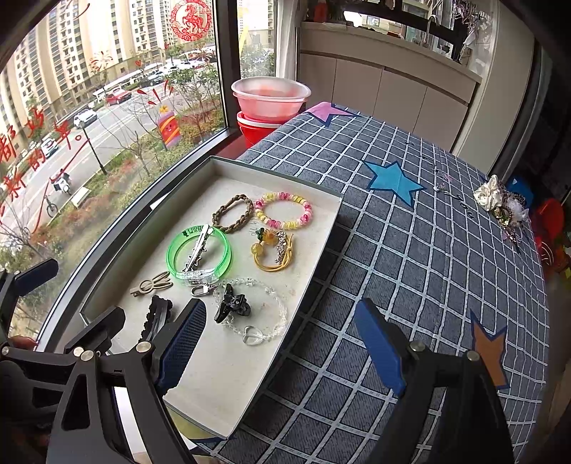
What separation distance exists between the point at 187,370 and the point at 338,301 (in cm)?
17.1

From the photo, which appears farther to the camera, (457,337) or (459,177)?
(459,177)

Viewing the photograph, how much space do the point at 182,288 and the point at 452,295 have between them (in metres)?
0.336

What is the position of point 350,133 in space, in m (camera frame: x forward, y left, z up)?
(0.437, -0.162, 0.252)

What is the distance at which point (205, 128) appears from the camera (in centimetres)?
103.8

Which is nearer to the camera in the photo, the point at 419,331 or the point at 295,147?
the point at 419,331

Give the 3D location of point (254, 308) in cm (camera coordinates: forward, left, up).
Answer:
(21.4, 2.5, -6.5)

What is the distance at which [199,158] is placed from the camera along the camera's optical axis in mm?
1011

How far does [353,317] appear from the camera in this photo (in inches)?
8.33

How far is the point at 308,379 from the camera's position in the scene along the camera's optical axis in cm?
17.6

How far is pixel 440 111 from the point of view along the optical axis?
0.874 m

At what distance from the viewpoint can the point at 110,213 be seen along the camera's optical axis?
730mm

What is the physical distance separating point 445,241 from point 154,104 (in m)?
1.061

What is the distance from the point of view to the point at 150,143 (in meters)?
0.767

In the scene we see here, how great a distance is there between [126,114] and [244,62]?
75.3cm

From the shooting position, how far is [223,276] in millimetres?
232

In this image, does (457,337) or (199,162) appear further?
(199,162)

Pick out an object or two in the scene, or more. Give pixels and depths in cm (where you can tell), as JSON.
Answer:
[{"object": "checked tablecloth", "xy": [410, 268], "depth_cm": 24.4}, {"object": "clear bead bracelet", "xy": [282, 311]}, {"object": "thin chain", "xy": [443, 186]}, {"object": "shallow grey tray", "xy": [228, 375], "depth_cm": 17.5}, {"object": "green bangle", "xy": [171, 253]}]
